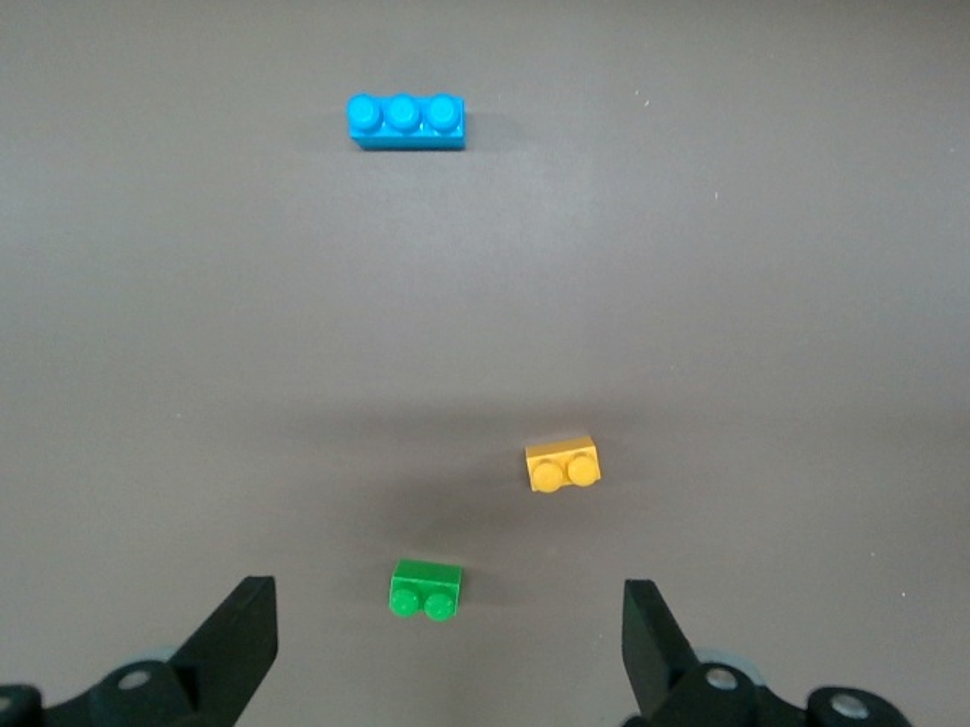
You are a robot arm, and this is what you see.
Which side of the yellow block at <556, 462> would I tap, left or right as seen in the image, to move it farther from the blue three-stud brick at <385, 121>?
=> Left
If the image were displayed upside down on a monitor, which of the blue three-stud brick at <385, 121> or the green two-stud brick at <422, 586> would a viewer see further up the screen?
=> The green two-stud brick
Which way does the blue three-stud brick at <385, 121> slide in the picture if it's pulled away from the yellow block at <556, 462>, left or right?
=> Left
